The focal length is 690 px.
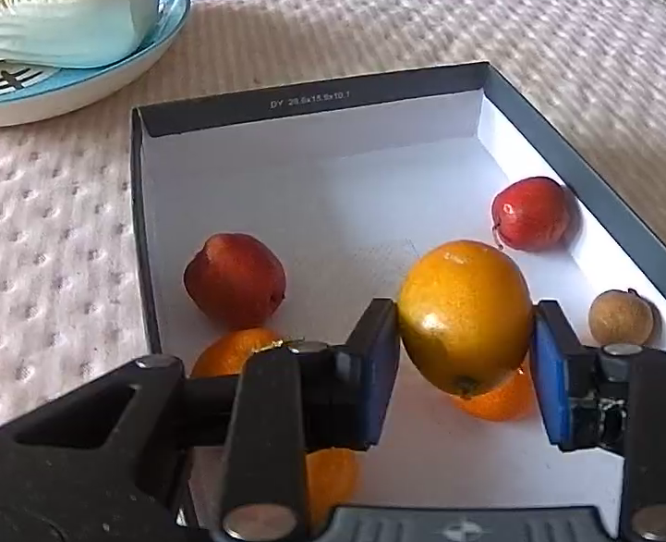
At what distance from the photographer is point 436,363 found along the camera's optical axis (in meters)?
0.140

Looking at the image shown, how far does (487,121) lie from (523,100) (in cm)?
3.5

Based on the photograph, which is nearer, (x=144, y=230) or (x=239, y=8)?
(x=144, y=230)

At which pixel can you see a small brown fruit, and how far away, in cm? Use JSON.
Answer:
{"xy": [621, 318], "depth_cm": 23.0}

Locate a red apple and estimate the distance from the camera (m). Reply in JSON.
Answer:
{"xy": [236, 279], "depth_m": 0.233}

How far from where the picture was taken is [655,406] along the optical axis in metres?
0.082

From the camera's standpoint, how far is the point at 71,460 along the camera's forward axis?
2.99 inches

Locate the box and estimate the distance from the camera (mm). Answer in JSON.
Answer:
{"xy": [646, 243], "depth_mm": 231}

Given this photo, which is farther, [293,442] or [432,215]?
[432,215]

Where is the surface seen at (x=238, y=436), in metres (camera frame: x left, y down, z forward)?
(0.012, 0.020, 0.082)

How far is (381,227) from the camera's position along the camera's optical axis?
29.2 cm

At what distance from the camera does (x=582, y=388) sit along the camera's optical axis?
4.08 inches

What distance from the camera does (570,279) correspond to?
0.270 m

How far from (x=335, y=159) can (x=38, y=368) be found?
0.166 m

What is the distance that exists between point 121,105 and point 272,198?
0.403ft

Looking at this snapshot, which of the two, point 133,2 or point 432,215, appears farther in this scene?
point 133,2

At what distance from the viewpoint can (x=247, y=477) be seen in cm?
7.3

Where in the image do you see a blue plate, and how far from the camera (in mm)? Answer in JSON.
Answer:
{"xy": [5, 106], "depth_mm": 311}

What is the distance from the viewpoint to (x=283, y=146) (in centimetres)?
31.3

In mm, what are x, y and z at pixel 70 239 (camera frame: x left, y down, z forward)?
(115, -10, 287)

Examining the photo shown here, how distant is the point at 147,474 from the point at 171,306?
179 millimetres
